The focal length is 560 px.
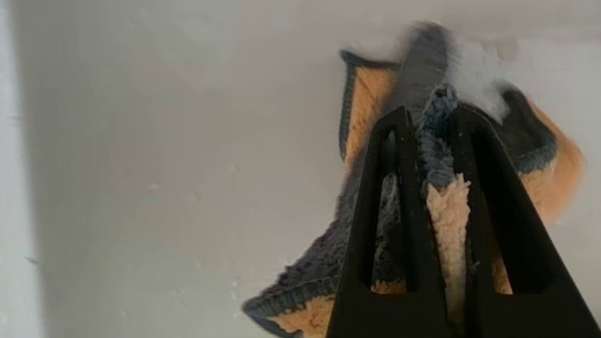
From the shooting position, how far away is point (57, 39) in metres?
0.307

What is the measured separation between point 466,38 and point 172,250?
19.9cm

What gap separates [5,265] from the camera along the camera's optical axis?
0.327 meters

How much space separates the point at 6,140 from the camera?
319mm

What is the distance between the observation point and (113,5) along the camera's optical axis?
0.990ft

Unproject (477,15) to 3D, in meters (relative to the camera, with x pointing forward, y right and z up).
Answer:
(0.287, 0.095, 0.083)

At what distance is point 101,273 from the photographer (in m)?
0.319

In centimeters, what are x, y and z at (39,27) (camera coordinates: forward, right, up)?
(30.9, -13.4, 7.4)

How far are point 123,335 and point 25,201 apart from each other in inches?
3.51

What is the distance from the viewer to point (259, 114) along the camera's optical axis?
0.314 metres

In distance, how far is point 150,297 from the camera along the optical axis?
0.325 m

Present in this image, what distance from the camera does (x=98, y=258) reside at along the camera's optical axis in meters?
0.319

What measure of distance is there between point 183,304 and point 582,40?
0.260 m

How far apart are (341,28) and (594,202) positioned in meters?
0.166
